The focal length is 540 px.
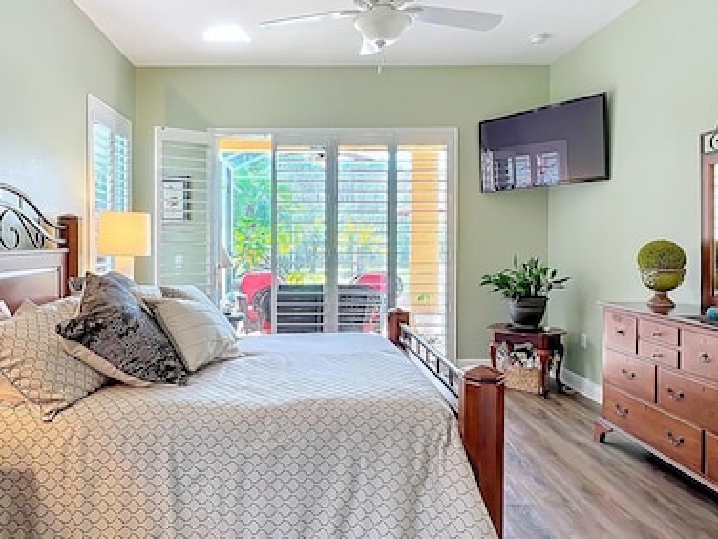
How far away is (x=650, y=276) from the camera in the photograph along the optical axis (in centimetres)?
332

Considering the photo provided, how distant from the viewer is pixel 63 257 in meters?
2.97

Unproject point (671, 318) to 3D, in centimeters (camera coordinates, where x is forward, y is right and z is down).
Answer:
(296, 155, 24)

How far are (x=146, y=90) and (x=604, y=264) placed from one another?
13.5 feet

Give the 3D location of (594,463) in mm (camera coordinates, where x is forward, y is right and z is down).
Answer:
(3279, 1299, 1083)

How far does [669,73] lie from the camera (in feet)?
11.9

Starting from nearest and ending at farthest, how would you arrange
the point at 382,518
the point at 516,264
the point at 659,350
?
the point at 382,518 < the point at 659,350 < the point at 516,264

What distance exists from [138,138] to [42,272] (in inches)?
90.0

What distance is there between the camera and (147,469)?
1.72m

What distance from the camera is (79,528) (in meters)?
1.69

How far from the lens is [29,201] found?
2.70 meters

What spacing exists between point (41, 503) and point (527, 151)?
14.2 feet

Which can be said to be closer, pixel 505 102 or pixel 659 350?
pixel 659 350

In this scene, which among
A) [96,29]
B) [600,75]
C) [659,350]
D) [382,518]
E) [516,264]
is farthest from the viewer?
[516,264]

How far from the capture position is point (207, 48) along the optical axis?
4.24 metres

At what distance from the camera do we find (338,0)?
138 inches

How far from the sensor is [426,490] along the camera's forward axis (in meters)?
1.81

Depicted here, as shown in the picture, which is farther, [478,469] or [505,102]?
[505,102]

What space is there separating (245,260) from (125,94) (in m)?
1.78

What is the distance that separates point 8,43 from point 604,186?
4157 mm

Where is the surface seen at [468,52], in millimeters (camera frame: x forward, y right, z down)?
(4675, 908, -1860)

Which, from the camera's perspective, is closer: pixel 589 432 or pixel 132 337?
pixel 132 337

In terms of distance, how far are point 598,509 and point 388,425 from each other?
4.91ft
